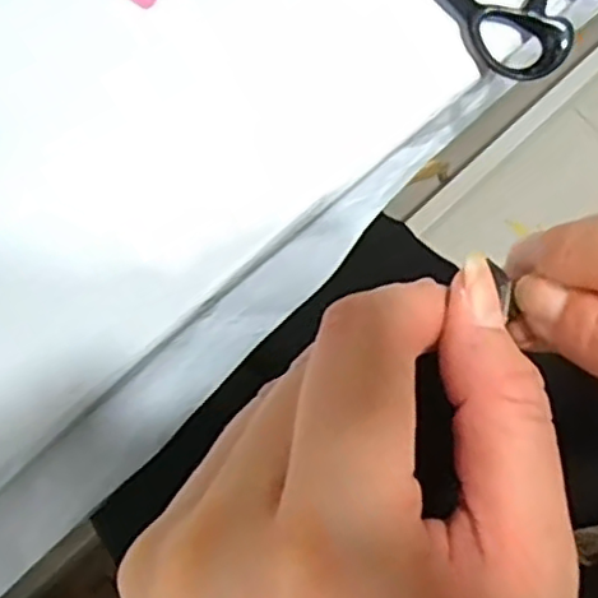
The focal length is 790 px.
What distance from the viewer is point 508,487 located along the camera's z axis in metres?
0.147

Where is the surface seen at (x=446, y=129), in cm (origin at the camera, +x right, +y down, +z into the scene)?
(9.1, -10.4, 47.8)

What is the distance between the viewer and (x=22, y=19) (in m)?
0.436

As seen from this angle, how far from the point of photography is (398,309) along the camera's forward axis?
0.468 feet

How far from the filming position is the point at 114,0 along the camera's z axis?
435 mm

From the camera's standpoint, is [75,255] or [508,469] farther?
[75,255]

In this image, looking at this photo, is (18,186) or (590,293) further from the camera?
(18,186)

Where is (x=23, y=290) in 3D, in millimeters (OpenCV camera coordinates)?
(-139, -5, 404)

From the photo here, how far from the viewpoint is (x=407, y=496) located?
4.77 inches

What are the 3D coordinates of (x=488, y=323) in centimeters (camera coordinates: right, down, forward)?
(3.8, 0.5, 15.7)

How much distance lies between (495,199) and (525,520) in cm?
107.4

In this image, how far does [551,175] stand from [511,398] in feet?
3.558

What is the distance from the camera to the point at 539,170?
1160mm

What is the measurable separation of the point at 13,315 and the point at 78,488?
12.5 centimetres

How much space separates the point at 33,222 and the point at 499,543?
1.085ft

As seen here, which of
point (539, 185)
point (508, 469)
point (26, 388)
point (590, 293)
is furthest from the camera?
point (539, 185)

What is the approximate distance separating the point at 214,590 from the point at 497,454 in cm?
5.9

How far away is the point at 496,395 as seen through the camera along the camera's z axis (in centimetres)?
15.0

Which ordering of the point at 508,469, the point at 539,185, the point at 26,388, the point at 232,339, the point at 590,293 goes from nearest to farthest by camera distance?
the point at 508,469
the point at 590,293
the point at 26,388
the point at 232,339
the point at 539,185

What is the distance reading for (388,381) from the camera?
5.14 inches

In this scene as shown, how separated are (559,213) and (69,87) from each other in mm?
902

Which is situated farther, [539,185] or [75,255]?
[539,185]

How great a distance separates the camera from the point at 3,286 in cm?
40.5
